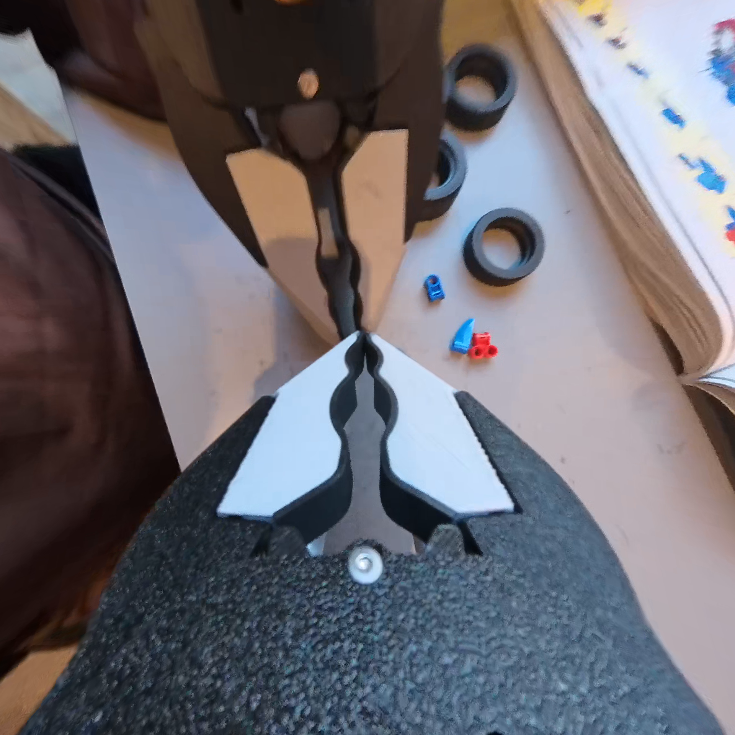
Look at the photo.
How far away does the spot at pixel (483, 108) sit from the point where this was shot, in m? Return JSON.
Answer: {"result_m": 0.177}
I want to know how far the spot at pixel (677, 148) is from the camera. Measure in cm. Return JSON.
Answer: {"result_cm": 16.4}
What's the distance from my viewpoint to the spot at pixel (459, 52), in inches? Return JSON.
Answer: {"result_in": 7.0}
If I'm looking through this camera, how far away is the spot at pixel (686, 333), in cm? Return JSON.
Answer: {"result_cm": 17.3}
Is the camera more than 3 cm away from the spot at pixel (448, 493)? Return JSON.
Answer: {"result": true}
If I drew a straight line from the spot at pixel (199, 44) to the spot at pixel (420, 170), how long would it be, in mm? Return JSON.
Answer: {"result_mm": 76}
